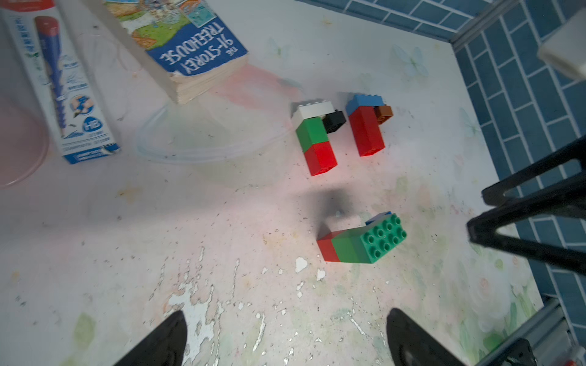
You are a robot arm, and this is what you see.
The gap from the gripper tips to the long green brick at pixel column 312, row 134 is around 0.261 m.
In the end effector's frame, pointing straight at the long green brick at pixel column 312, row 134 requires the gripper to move up.
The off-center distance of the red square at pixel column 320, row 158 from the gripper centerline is 0.051 m right.
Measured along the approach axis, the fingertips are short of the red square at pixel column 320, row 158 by 0.236 m.
